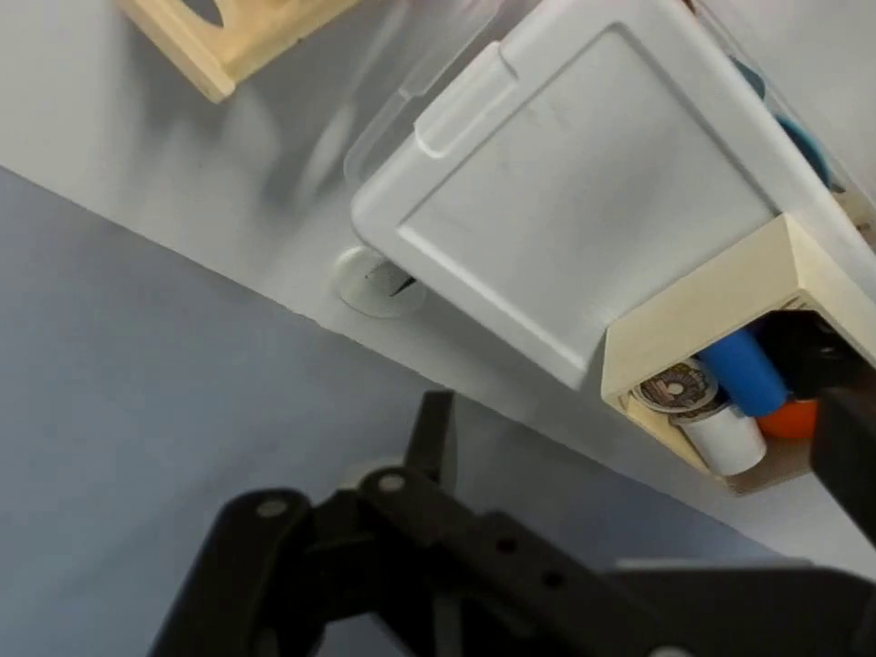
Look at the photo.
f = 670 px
1. is the blue cylinder over 1.3 centimetres wide
A) Yes
B) No
A)
